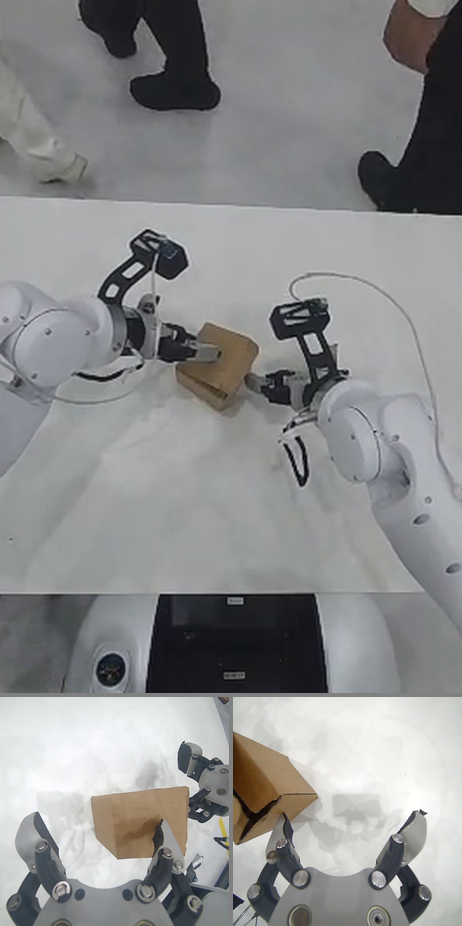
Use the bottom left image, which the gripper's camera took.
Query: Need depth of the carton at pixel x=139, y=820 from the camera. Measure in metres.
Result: 0.123 metres
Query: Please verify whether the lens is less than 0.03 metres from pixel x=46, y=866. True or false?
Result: false
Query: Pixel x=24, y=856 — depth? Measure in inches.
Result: 2.9 inches
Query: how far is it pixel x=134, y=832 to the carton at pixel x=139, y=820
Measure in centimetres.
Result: 1.5 centimetres
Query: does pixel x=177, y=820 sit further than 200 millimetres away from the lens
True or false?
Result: false
